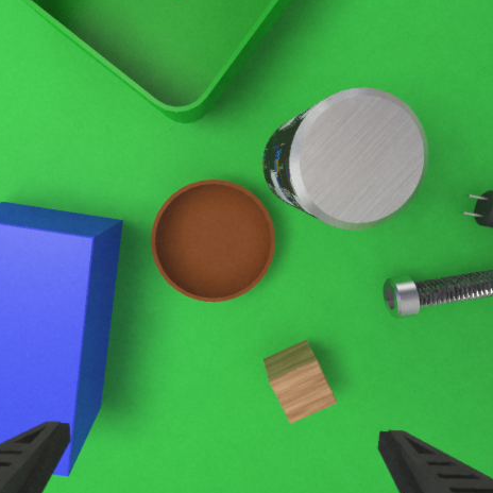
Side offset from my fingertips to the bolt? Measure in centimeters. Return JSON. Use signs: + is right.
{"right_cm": 17.2}

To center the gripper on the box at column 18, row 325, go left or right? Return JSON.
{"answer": "left"}

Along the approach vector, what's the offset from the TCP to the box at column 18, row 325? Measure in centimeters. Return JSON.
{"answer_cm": 15.1}

